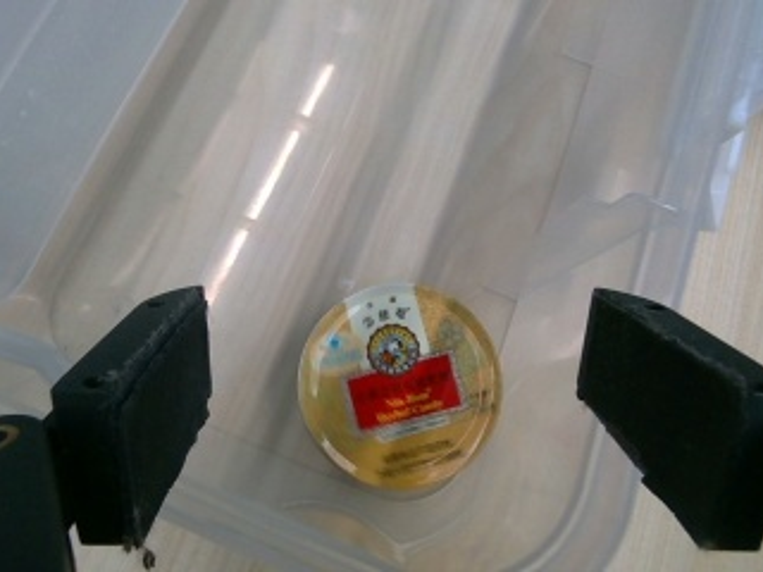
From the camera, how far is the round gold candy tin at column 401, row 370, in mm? 177 millimetres
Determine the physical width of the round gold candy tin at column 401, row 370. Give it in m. 0.07 metres
